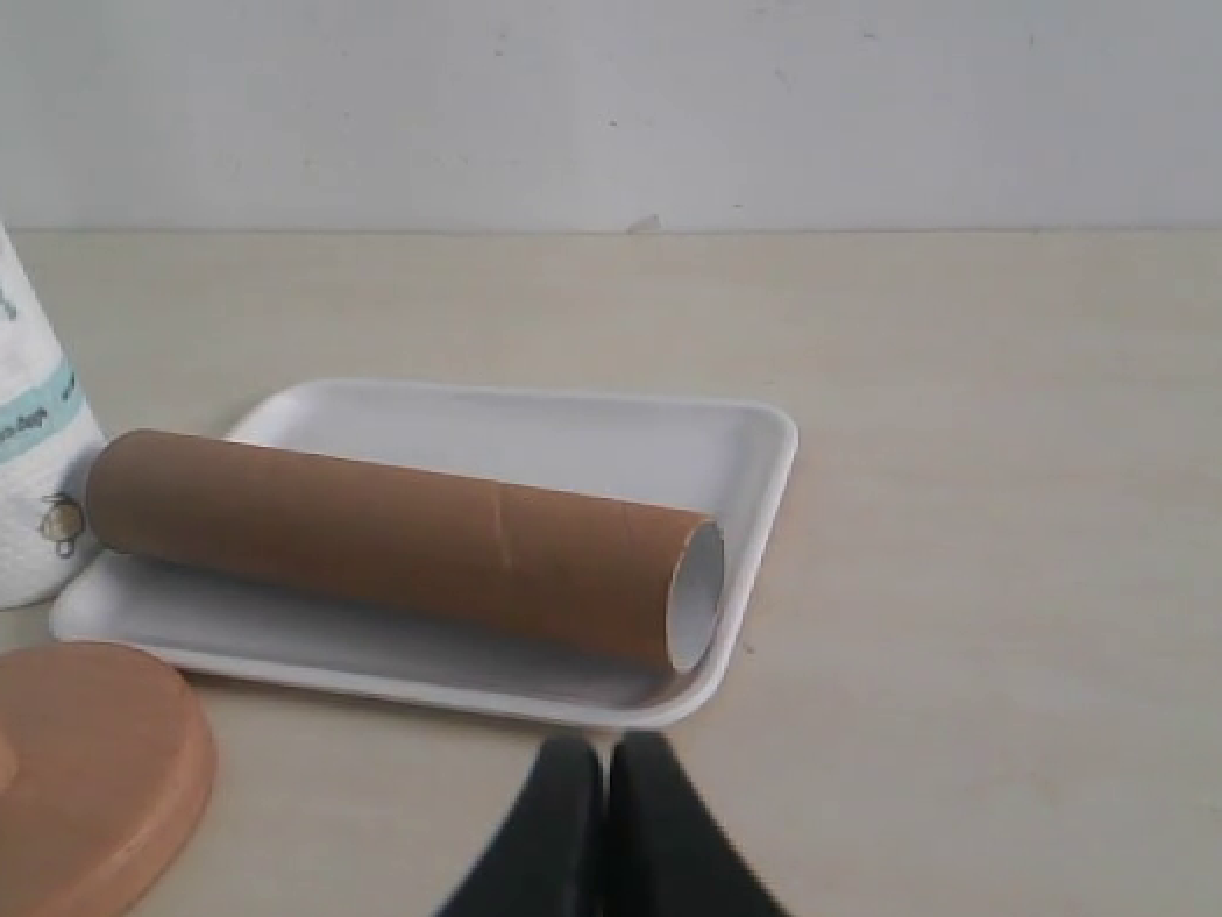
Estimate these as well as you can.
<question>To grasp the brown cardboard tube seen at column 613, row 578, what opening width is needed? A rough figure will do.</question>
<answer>0.05 m or so.</answer>
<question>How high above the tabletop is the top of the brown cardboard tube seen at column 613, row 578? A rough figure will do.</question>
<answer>It reaches 0.06 m.</answer>
